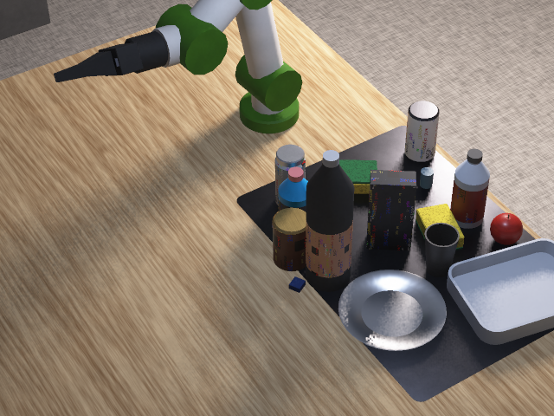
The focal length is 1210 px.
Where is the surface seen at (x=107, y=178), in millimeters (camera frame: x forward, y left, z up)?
(2575, 361, 64)

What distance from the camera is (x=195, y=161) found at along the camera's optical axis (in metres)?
2.611

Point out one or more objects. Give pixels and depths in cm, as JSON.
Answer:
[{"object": "block", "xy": [297, 284], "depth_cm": 233.0}, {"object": "can", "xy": [289, 239], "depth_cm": 230.5}]

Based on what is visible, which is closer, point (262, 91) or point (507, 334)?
point (507, 334)

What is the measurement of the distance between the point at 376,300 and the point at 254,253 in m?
0.270

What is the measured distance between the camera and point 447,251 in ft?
7.534

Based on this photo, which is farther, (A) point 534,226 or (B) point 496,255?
(A) point 534,226

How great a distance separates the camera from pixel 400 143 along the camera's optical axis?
2646mm

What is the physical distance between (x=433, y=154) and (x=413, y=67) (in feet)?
4.515

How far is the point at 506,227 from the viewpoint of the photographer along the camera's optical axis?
237.7 cm

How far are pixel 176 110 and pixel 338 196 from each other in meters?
0.692

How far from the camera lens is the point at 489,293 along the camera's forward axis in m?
2.320

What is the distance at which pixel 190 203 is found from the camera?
2516 millimetres

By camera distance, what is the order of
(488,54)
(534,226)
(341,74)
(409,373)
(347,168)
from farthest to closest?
(488,54), (534,226), (341,74), (347,168), (409,373)

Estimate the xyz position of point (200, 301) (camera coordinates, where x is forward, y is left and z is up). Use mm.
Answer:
(2318, 147, -179)

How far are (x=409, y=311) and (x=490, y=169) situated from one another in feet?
4.482

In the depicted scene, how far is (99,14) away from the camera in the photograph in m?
4.162

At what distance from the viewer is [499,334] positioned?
221.2cm
